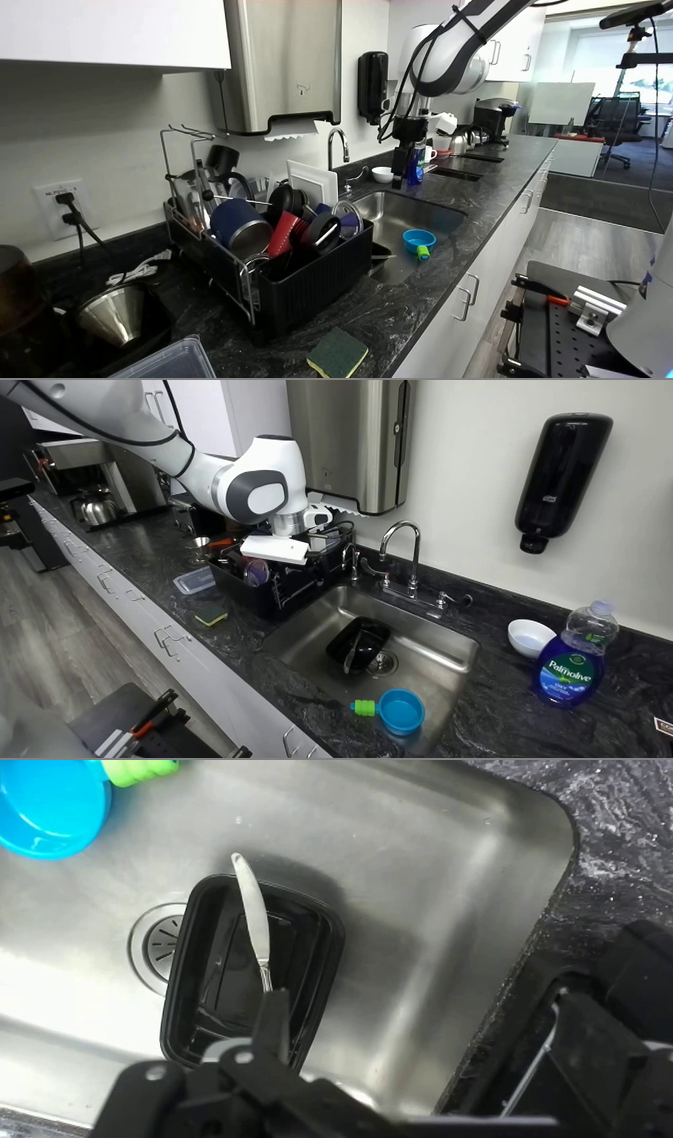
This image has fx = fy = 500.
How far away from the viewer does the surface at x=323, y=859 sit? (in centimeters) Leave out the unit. 46.7
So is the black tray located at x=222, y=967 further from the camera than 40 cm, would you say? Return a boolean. true
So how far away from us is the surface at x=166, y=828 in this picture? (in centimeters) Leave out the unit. 45.8
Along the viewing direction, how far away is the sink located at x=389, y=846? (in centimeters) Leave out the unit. 45.9
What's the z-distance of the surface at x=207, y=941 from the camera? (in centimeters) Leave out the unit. 49.5
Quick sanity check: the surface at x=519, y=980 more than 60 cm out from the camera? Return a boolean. false
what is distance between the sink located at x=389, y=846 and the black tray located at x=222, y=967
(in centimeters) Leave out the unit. 21.0
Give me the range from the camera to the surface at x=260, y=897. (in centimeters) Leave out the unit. 44.6
